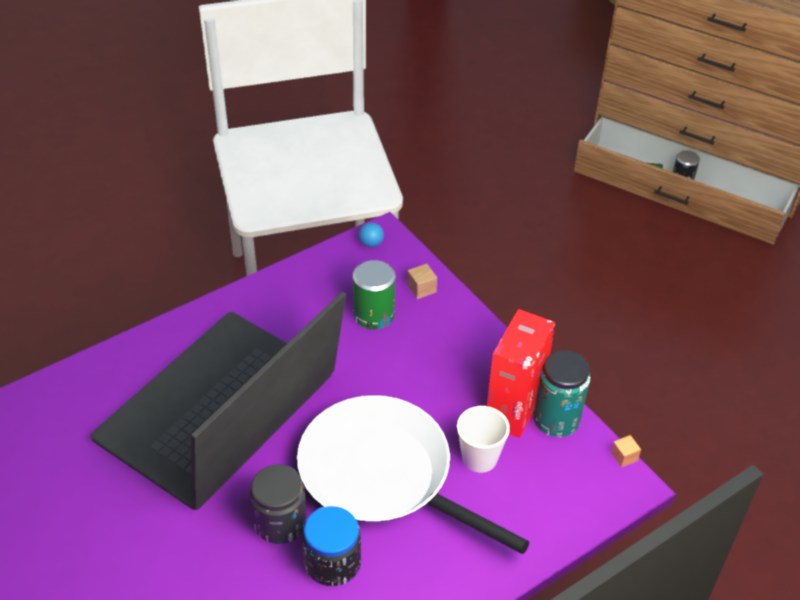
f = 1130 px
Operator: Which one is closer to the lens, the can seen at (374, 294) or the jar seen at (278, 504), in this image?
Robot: The jar
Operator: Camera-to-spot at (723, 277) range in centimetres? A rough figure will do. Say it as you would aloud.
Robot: Three hundred thirty-eight centimetres
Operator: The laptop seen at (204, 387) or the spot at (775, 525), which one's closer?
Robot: The laptop seen at (204, 387)
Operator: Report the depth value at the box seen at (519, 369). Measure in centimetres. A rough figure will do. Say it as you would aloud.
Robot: One hundred seventy-five centimetres
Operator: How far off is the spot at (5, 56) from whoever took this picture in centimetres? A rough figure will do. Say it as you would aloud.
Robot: Four hundred nine centimetres
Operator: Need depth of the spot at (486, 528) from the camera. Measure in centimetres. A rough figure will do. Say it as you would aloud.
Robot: One hundred sixty-eight centimetres
